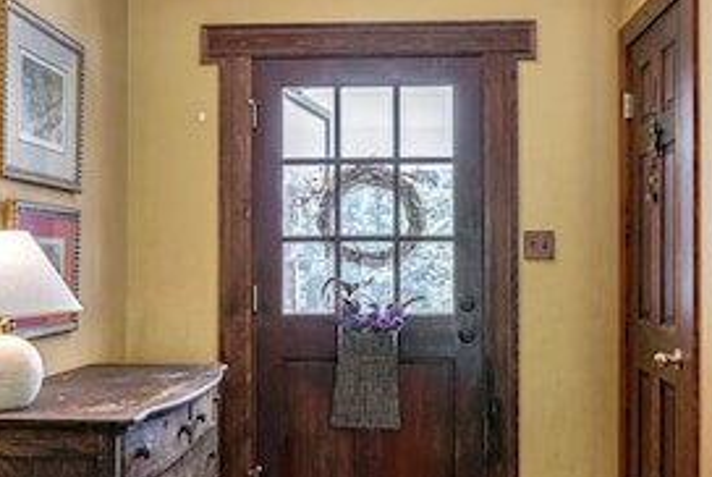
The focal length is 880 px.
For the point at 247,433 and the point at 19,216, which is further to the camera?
the point at 247,433

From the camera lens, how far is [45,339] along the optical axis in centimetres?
267

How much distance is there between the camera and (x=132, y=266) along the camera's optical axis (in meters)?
3.53

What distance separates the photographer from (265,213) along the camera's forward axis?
11.6ft

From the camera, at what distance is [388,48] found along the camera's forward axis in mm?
3497

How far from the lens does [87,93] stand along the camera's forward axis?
122 inches

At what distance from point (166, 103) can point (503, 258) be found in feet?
4.89

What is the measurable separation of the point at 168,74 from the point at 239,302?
967 mm

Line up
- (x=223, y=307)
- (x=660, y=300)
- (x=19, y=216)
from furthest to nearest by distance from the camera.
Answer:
(x=223, y=307), (x=660, y=300), (x=19, y=216)

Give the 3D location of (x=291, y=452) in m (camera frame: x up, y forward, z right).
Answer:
(-0.86, 3.50, -0.26)

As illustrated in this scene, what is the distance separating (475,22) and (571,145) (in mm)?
619

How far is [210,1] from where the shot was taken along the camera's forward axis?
11.6 feet

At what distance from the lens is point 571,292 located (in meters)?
3.48

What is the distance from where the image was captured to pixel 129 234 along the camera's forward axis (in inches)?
139

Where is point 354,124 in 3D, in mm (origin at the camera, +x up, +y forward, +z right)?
(454, 3519, -9)

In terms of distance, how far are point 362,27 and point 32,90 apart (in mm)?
1405

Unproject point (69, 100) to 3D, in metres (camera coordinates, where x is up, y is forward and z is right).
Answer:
(0.45, 2.85, -0.94)

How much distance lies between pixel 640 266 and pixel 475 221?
646 mm

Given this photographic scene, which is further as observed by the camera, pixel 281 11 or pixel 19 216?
pixel 281 11

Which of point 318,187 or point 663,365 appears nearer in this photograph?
point 663,365

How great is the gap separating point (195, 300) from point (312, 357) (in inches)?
20.8

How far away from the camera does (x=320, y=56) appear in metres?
3.52

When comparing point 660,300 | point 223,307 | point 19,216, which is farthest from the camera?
point 223,307
